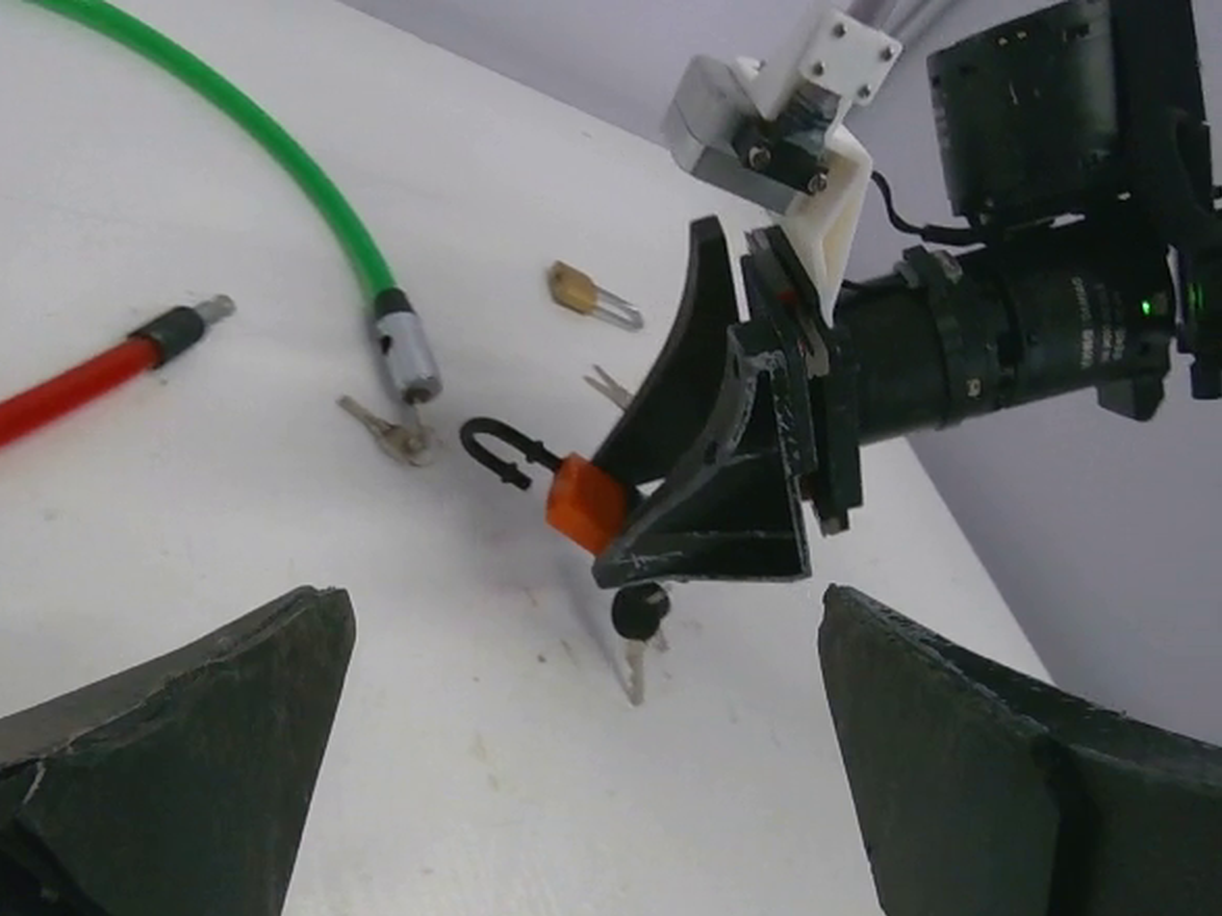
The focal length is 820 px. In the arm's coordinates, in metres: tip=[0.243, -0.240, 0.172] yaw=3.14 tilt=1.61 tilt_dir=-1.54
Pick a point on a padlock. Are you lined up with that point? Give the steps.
Padlock: pixel (581, 502)
Spot straight below the gripper: (265, 848)
Offset right in the image ≈ 0.065 m
Offset up in the image ≈ 0.126 m
Image right, in the arm's axes = (cos(yaw), sin(yaw)) = (cos(3.14), sin(3.14)) = (-1.000, 0.002)
Image up, in the arm's axes = (-sin(yaw), cos(yaw)) = (-0.002, -1.000)
Move = offset right × image right + offset up × image up = 0.065 × (-1.000, 0.002) + 0.126 × (-0.002, -1.000) = (-0.065, -0.126) m
Goal = tip + move = (0.243, -0.240) + (-0.065, -0.126) = (0.178, -0.366) m
Length of the move = √((-0.065)² + (-0.126)²) = 0.142 m
Lined up (within 0.02 m)? 0.142 ≥ 0.02, so no
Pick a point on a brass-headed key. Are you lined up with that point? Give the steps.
Brass-headed key: pixel (590, 294)
Spot straight below the gripper: (265, 848)
Offset right in the image ≈ 0.099 m
Offset up in the image ≈ 0.355 m
Image right, in the arm's axes = (cos(yaw), sin(yaw)) = (cos(3.14), sin(3.14)) = (-1.000, 0.002)
Image up, in the arm's axes = (-sin(yaw), cos(yaw)) = (-0.002, -1.000)
Move = offset right × image right + offset up × image up = 0.099 × (-1.000, 0.002) + 0.355 × (-0.002, -1.000) = (-0.100, -0.355) m
Goal = tip + move = (0.243, -0.240) + (-0.100, -0.355) = (0.143, -0.595) m
Length of the move = √((-0.100)² + (-0.355)²) = 0.369 m
Lined up (within 0.02 m)? 0.369 ≥ 0.02, so no
